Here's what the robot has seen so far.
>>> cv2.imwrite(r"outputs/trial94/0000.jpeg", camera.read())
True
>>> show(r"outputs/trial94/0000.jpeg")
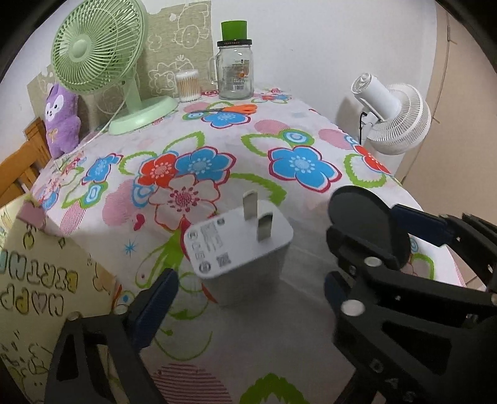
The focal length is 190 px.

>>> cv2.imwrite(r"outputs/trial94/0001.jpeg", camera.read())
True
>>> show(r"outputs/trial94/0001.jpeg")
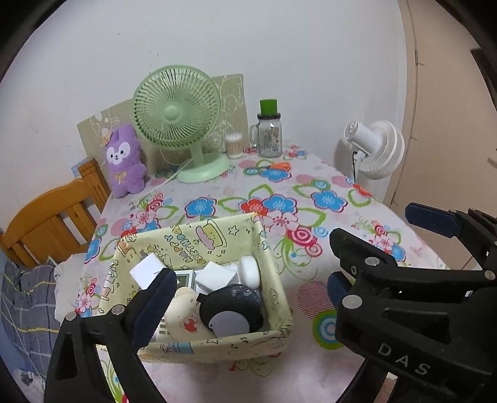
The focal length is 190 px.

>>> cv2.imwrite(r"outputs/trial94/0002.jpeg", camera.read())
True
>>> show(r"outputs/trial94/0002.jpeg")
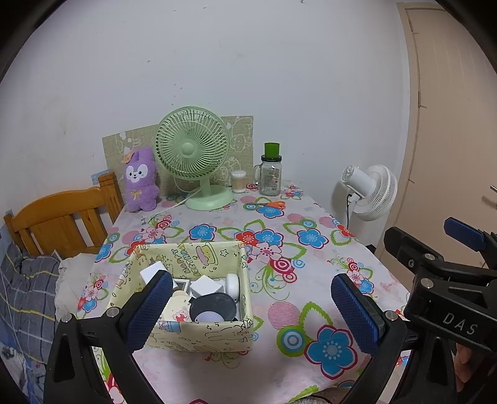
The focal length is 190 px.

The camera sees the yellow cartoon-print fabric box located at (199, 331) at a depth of 18.5 centimetres.
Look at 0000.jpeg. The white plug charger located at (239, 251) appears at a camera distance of 7.8 centimetres.
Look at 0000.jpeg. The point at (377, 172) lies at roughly 19.9 centimetres from the camera.
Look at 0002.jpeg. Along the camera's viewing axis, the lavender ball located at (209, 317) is 24.9 centimetres out.
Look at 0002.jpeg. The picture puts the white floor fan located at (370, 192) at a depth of 75.8 centimetres.
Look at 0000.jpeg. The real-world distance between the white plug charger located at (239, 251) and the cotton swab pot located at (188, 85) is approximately 44.5 centimetres.
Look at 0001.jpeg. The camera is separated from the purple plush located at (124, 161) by 46.4 centimetres.
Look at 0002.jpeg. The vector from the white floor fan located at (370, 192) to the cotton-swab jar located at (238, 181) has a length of 60.1 centimetres.
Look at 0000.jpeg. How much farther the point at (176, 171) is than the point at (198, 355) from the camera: 10.8 centimetres.
